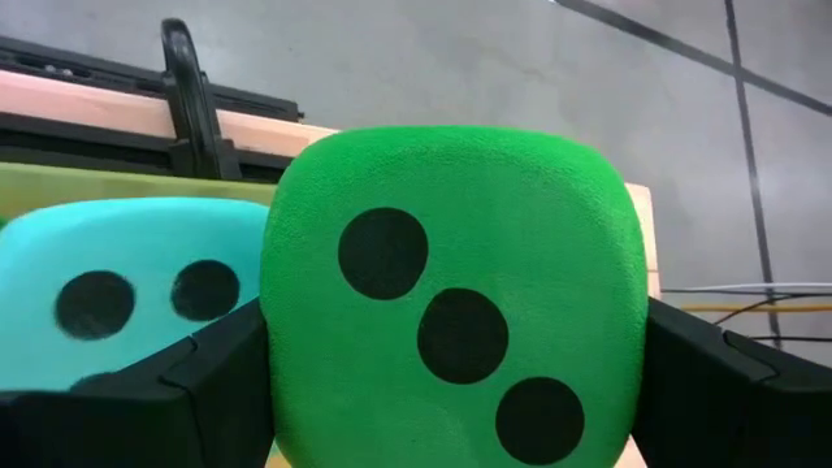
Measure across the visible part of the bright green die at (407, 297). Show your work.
True size ≈ 7.4 cm
Opposite edges: (261, 297), (646, 297)
Apparent size = 646 − 261 = 385 px
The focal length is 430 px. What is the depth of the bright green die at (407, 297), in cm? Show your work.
Distance from the camera = focal length × true size ÷ apparent size = 430 × 7.4 ÷ 385 = 8.3 cm
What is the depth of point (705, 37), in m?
2.067
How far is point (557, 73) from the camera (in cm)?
155.4
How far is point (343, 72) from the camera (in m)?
1.177
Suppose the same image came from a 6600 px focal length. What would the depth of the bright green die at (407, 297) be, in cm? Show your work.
Distance from the camera = focal length × true size ÷ apparent size = 6600 × 7.4 ÷ 385 = 126.9 cm
